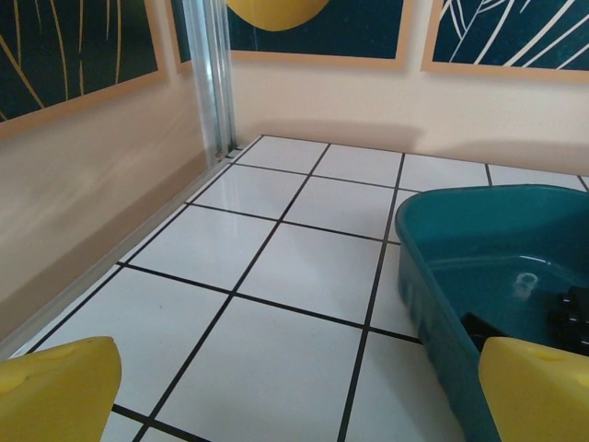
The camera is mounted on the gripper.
Say which is more distant from the camera: the surface at column 282, row 54 or the surface at column 256, row 321.
Options: the surface at column 282, row 54 | the surface at column 256, row 321
=> the surface at column 282, row 54
Estimate depth: the surface at column 513, row 272.
Options: 52.2 cm | 28.0 cm
=> 28.0 cm
Depth of the surface at column 86, row 304 from the viewer?
Options: 26.2 cm | 9.4 cm | 15.7 cm | 43.7 cm
=> 26.2 cm
The surface at column 472, row 311 is how far from the camera?
Options: 3.1 cm | 6.2 cm | 24.9 cm | 12.4 cm
=> 24.9 cm
